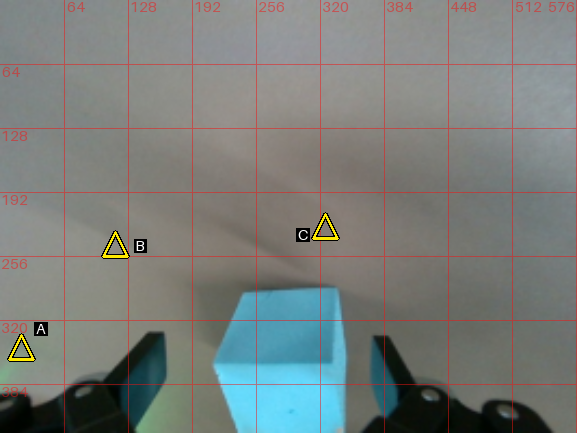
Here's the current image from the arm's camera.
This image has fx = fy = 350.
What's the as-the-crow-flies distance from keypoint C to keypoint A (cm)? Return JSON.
{"value_cm": 28.0}
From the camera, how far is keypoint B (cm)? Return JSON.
{"value_cm": 22.4}
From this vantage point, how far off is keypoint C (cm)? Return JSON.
{"value_cm": 19.6}
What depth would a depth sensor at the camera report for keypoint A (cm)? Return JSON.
{"value_cm": 28.8}
